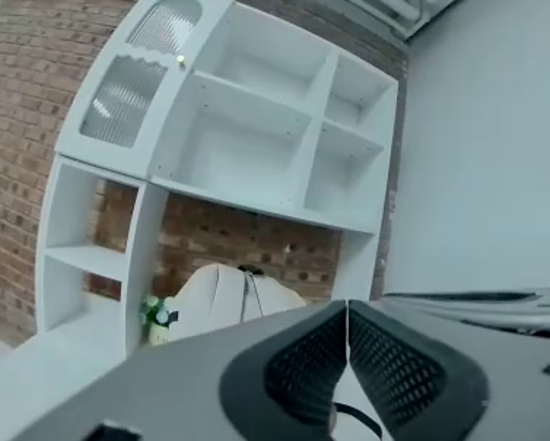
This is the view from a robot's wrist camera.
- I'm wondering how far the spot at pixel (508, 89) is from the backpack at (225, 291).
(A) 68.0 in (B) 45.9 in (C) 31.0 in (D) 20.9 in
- B
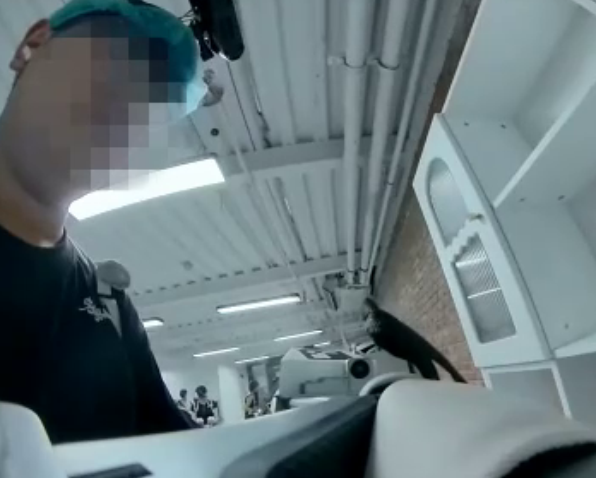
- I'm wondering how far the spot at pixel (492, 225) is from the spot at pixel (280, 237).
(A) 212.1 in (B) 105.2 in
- B
